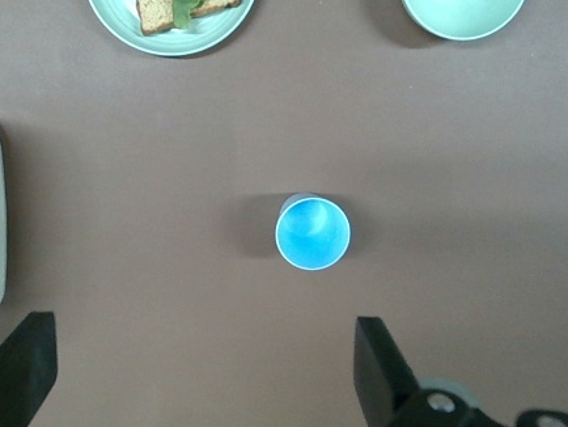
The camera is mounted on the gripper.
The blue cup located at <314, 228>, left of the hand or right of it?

right

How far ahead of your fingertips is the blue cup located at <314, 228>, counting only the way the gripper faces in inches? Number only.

16.7

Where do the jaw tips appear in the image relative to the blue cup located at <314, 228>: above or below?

below

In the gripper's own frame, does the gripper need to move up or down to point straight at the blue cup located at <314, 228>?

down

